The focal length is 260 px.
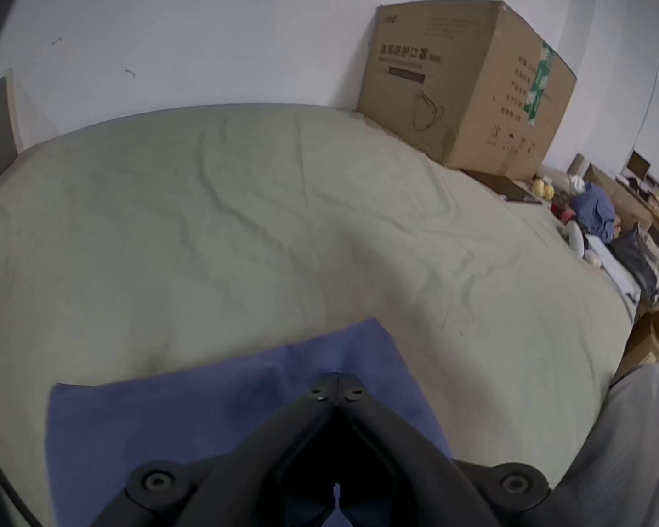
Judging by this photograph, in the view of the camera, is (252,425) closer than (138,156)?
Yes

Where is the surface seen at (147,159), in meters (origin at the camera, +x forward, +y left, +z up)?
(0.401, 0.355, 0.201)

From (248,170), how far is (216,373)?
0.338 m

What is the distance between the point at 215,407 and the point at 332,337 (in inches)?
4.02

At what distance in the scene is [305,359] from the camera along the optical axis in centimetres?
18.2

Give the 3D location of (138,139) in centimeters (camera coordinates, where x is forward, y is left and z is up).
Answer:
(47.6, 46.7, 29.8)

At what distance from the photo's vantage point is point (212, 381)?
156 millimetres

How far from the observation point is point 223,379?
0.521 feet

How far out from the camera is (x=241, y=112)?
710 mm

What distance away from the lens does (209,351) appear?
185mm

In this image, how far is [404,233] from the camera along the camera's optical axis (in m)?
0.343

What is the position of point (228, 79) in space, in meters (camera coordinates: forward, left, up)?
(0.757, 0.376, 0.674)

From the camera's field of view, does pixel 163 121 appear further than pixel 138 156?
Yes

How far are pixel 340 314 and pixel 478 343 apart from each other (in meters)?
0.146

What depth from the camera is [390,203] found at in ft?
1.305

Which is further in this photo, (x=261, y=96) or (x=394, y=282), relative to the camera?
(x=261, y=96)

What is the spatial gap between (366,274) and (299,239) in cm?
8.7

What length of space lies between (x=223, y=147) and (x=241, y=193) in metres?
0.202

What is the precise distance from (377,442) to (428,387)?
15.2 cm

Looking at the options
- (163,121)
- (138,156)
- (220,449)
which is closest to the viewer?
(220,449)

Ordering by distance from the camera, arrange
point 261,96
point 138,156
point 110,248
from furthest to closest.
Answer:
point 261,96, point 138,156, point 110,248

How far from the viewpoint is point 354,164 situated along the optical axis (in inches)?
19.31

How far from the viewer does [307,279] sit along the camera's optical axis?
0.256 metres
